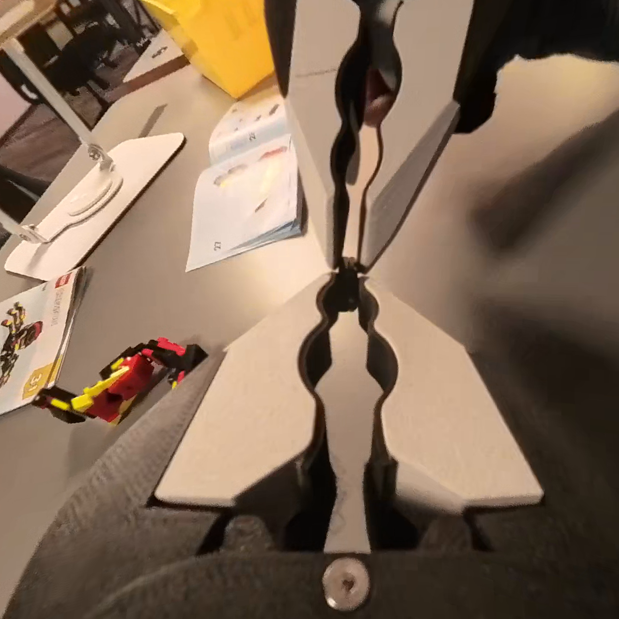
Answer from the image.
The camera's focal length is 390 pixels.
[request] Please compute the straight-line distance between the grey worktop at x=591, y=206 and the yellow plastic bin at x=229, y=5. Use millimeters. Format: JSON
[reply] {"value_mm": 420}
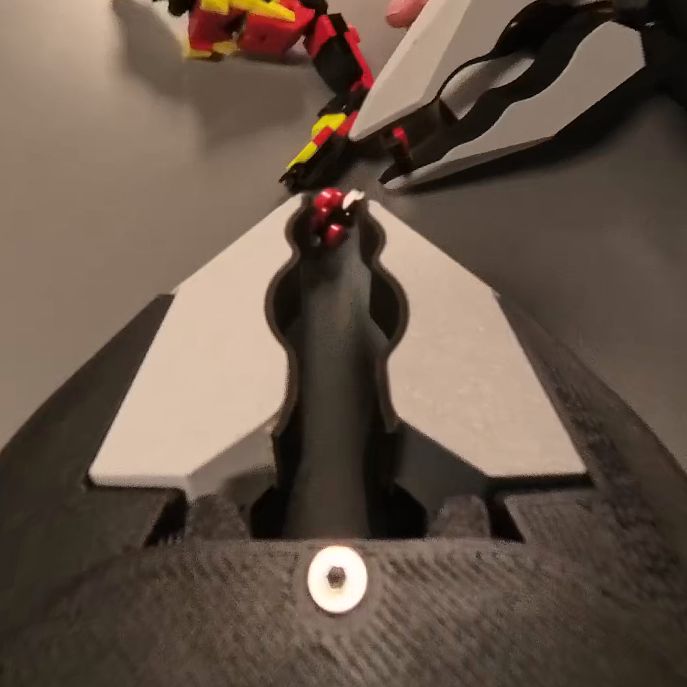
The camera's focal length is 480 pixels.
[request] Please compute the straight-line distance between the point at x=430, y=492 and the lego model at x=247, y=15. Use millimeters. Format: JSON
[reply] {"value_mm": 151}
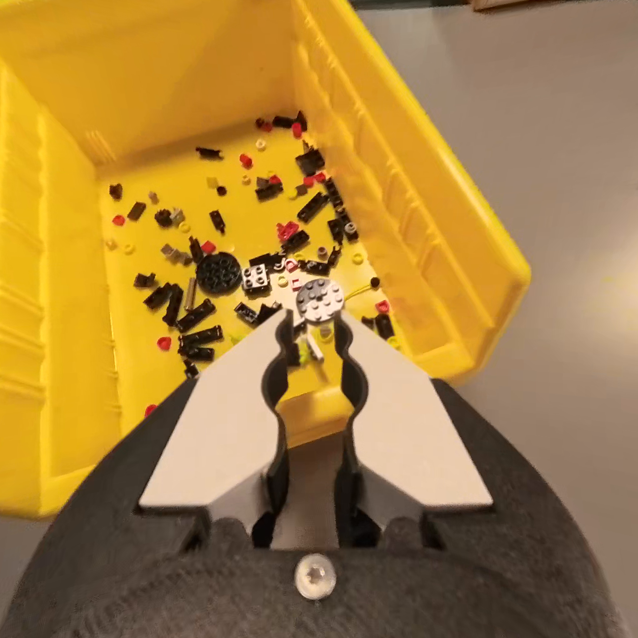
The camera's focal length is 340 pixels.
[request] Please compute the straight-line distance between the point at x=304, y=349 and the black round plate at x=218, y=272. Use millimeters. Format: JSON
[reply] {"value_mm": 85}
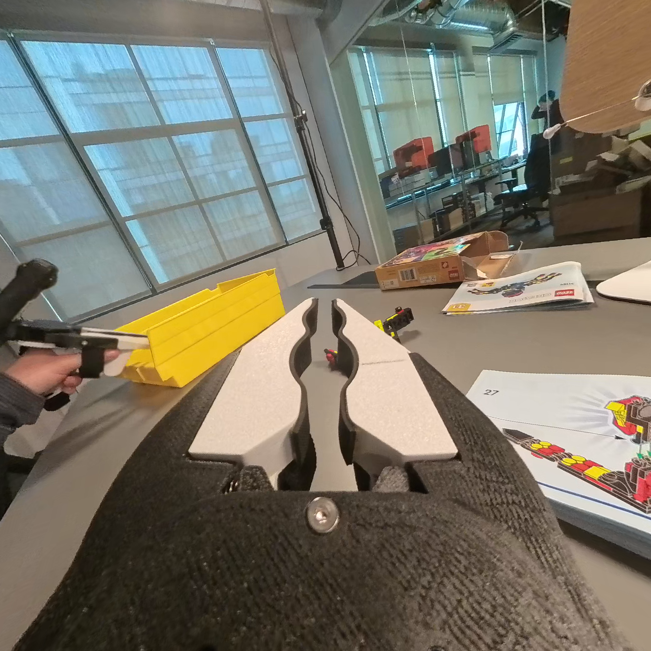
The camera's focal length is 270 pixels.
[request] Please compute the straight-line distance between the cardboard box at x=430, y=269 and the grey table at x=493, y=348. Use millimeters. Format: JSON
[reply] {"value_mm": 226}
